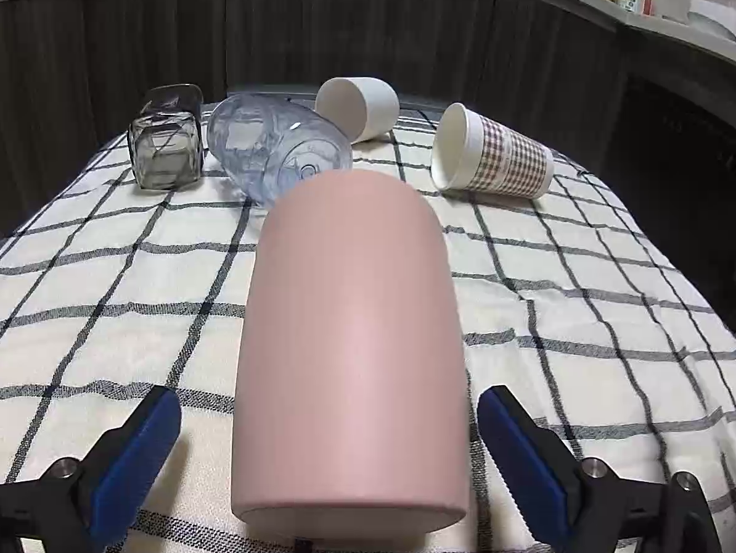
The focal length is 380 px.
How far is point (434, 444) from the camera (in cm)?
7.4
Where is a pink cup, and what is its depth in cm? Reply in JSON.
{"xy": [352, 378], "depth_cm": 7.9}
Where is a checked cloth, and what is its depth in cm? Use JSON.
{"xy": [119, 292], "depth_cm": 17.8}
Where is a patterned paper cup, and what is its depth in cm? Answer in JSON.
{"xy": [475, 153], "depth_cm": 25.5}
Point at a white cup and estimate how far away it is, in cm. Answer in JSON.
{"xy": [362, 105], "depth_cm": 31.6}
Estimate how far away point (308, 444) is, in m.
0.072
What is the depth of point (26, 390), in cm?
12.4
